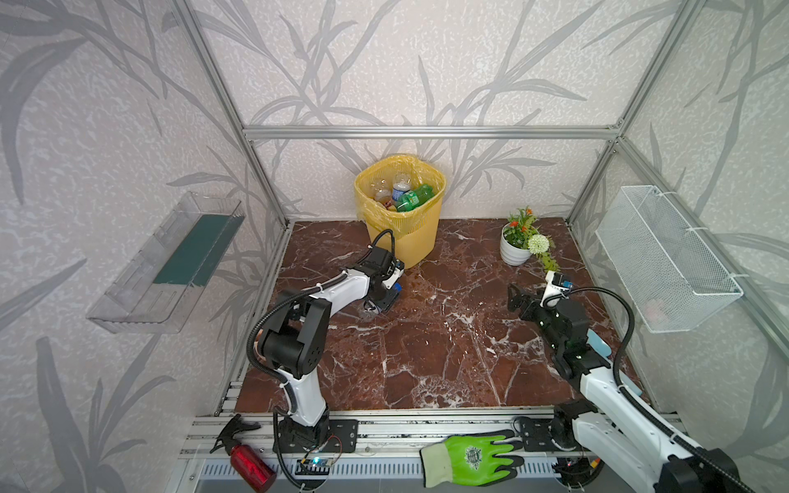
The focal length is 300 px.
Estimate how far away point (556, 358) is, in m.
0.65
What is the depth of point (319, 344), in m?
0.51
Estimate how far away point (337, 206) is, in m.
1.22
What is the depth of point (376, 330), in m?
0.93
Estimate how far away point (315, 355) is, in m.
0.51
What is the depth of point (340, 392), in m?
0.82
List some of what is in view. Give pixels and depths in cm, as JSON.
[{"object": "artificial green flowering plant", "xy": [522, 232], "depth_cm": 99.1}, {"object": "white flower pot", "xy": [514, 255], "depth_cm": 102.9}]
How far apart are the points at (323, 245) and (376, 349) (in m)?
0.47
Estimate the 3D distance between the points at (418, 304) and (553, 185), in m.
0.69
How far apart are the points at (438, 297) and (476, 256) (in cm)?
22.5
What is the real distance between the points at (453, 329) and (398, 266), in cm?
26.1
